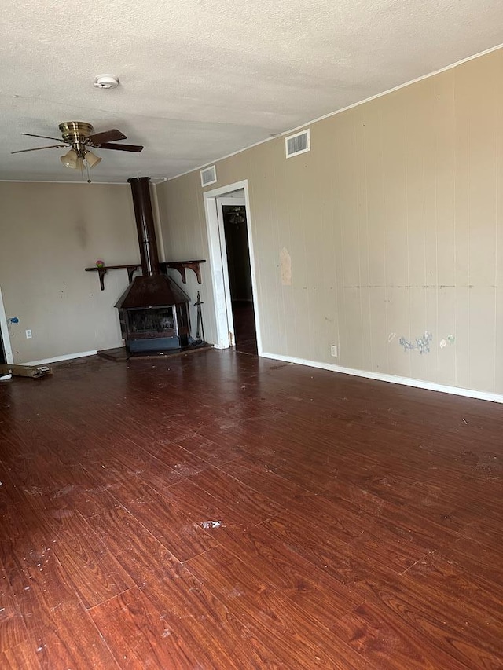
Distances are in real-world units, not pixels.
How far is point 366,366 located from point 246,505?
7.66 ft

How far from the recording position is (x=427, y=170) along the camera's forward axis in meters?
3.46

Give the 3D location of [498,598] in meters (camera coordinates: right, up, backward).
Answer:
(0.83, -0.89, -1.55)

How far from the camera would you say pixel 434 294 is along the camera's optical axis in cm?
358

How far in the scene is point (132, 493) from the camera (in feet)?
8.11

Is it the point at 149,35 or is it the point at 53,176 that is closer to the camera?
the point at 149,35

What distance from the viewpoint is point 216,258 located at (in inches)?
240

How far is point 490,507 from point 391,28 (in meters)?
2.51

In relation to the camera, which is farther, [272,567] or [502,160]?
[502,160]

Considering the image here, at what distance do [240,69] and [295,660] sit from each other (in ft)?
9.99

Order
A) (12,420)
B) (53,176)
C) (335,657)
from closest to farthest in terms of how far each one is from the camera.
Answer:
(335,657) → (12,420) → (53,176)

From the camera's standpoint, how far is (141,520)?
2.21 meters

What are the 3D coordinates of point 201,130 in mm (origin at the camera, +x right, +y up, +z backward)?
(-455, 1862, -4219)

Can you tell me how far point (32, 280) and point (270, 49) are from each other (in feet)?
15.0

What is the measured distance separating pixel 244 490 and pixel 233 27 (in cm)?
238

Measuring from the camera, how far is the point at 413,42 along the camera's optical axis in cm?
273

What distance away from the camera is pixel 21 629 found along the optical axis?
1.58 meters

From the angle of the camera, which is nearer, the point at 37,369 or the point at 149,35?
the point at 149,35

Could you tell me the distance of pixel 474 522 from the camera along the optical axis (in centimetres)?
198

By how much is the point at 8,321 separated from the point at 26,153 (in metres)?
2.27

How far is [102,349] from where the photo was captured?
6.62 meters

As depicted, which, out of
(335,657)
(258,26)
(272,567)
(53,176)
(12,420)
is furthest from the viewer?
(53,176)

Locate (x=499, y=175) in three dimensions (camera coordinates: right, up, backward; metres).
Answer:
(1.64, 1.06, -3.06)
